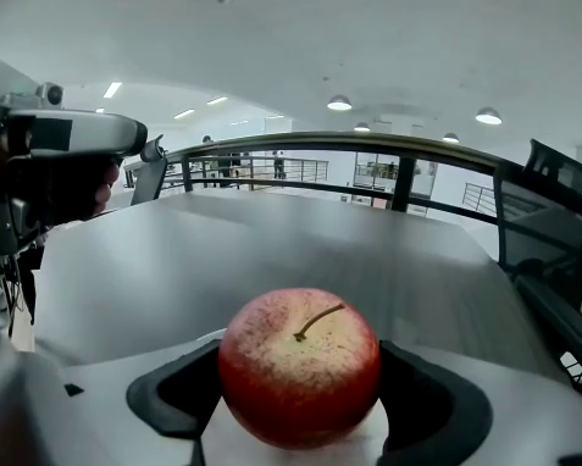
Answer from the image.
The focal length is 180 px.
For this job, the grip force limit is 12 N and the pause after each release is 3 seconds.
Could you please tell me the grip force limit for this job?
The grip force limit for this job is 12 N.
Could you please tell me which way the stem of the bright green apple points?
The apple is actually red with some pale yellowish areas, not bright green, and its stem points up and to the right.
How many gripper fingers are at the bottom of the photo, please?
There are two gripper fingers at the bottom of the photo.
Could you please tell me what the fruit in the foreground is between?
The gripper's black fingers
Judging from the image, how far is the apple at pixel (x=299, y=364) from the surface at (x=408, y=103)?
approx. 237.2 inches
